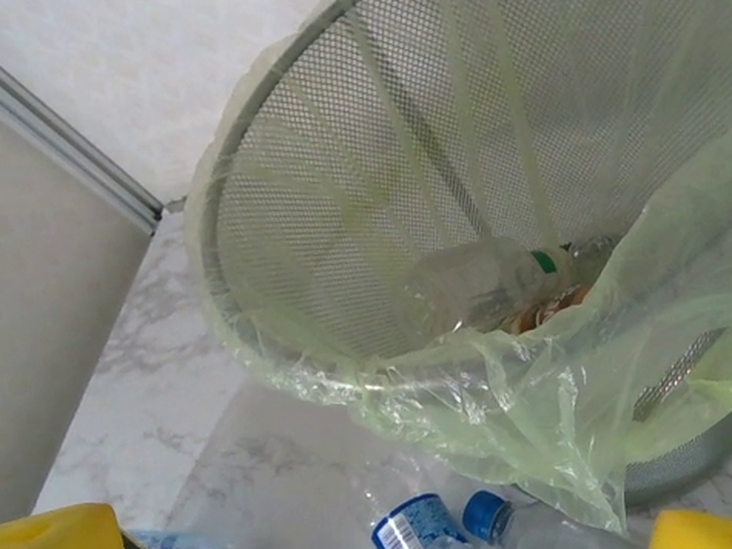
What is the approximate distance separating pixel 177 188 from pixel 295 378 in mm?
769

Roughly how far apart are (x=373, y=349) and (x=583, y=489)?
0.19 meters

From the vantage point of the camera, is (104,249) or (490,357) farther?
(104,249)

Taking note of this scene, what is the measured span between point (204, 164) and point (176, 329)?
1.517 feet

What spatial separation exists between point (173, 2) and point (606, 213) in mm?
467

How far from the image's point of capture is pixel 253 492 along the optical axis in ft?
1.79

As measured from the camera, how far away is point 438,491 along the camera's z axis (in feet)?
1.50

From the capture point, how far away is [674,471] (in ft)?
1.07

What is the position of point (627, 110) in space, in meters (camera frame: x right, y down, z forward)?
(0.157, -0.098, 0.362)

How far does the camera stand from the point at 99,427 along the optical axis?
2.324 feet

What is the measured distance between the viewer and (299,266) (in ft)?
1.12

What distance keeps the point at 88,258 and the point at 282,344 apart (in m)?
0.76

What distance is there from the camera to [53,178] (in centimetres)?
85.0

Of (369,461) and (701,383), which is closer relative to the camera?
(701,383)

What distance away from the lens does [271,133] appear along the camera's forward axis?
34.0cm

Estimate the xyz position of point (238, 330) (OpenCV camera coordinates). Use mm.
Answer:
(-49, 22, 236)

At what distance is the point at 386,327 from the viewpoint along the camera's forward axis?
0.40m

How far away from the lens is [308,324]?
30.6 centimetres

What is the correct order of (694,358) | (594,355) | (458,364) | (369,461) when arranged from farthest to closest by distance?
1. (369,461)
2. (694,358)
3. (458,364)
4. (594,355)

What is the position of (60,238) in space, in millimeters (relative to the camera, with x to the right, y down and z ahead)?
(-421, -49, 849)

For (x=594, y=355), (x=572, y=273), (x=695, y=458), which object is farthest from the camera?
(x=572, y=273)

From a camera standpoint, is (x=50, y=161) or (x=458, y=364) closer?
(x=458, y=364)

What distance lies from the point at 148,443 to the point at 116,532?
2.010 feet
